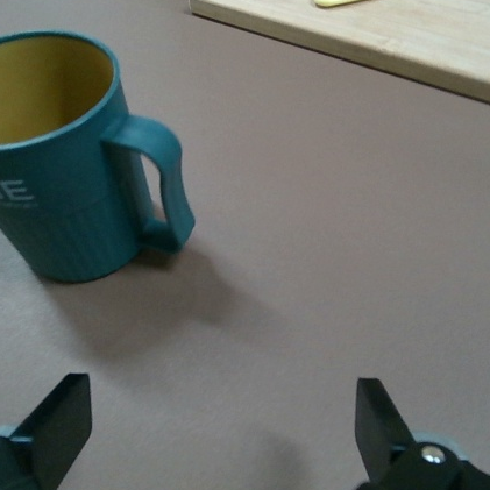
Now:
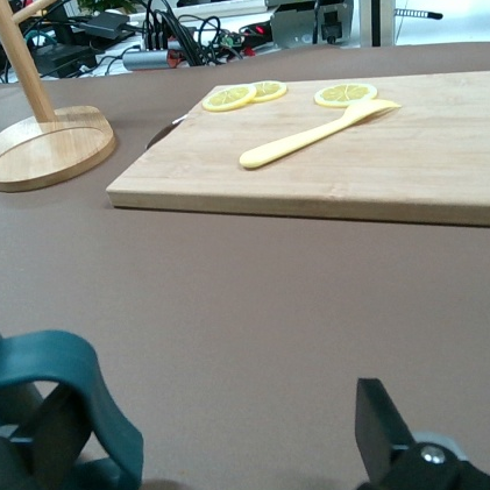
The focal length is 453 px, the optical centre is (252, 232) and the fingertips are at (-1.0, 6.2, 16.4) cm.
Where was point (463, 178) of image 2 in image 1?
out of view
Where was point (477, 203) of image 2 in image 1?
out of view
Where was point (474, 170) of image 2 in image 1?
out of view
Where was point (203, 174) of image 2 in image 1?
[277, 1]
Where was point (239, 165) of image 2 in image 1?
[311, 1]
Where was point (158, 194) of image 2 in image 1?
[235, 11]
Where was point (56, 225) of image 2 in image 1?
[139, 18]
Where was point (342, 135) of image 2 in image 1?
out of view
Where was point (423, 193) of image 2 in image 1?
[461, 65]
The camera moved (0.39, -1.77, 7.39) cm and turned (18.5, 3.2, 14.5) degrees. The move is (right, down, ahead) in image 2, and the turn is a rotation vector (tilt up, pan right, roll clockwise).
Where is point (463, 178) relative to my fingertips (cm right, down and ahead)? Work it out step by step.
Match in image 1: out of view, so can't triangulate
Depth by eye ≈ 28.9 cm
Right of the camera = (x - centre x) * depth / focal length = (463 - 252) * 28.9 / 453 = 13.5 cm
Down from the camera = (y - centre y) * depth / focal length = (178 - 232) * 28.9 / 453 = -3.4 cm
From the fingertips = (right, down, depth) - fingertips = (13.5, -3.4, 28.9) - (-1.0, 6.2, 16.4) = (14.5, -9.6, 12.5) cm
Would the fingertips close on that exact spot? no
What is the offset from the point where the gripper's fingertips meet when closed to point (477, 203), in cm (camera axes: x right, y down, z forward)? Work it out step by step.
Match in image 1: out of view, so can't triangulate
Depth by eye ≈ 26.7 cm
Right of the camera = (x - centre x) * depth / focal length = (477 - 252) * 26.7 / 453 = 13.3 cm
Down from the camera = (y - centre y) * depth / focal length = (203 - 232) * 26.7 / 453 = -1.7 cm
From the fingertips = (right, down, depth) - fingertips = (13.3, -1.7, 26.7) - (-1.0, 6.2, 16.4) = (14.3, -7.9, 10.3) cm
Would the fingertips close on that exact spot? no
